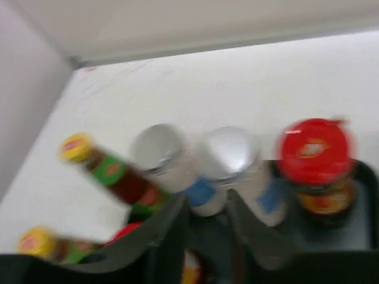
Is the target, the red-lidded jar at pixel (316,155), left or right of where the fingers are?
right
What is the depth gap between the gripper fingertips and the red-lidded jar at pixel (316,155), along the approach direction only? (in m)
around 0.093 m
